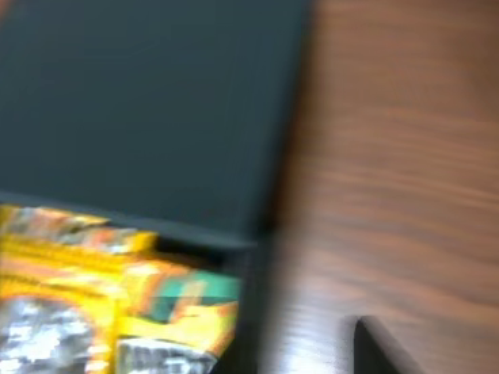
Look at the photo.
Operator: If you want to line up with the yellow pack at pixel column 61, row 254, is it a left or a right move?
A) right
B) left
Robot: B) left
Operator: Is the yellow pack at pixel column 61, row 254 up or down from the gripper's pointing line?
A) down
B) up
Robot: A) down
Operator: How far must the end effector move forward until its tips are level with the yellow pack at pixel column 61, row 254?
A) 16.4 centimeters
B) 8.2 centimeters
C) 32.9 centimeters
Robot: A) 16.4 centimeters
